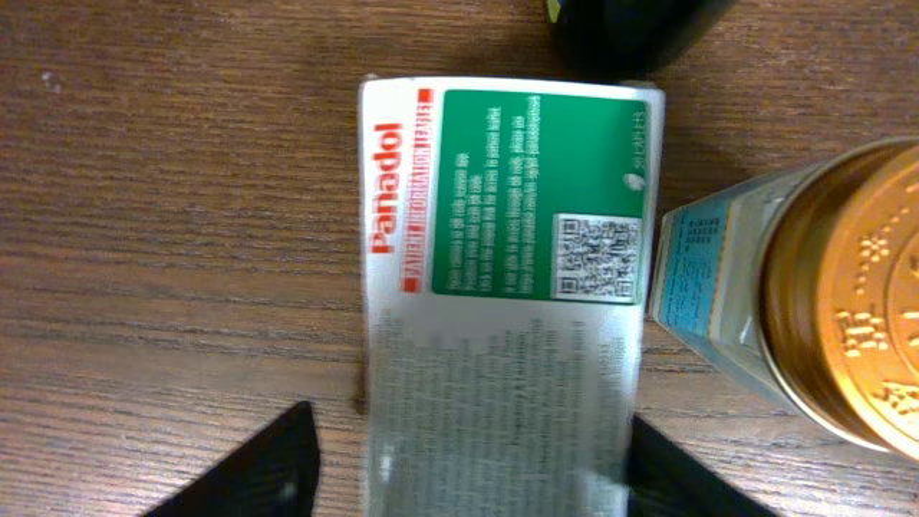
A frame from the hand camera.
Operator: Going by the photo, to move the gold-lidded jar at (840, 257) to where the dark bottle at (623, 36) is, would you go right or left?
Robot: Left
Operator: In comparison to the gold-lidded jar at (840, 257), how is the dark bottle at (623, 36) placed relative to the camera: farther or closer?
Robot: Farther
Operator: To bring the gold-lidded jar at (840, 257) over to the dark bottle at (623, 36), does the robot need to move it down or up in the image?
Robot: Up
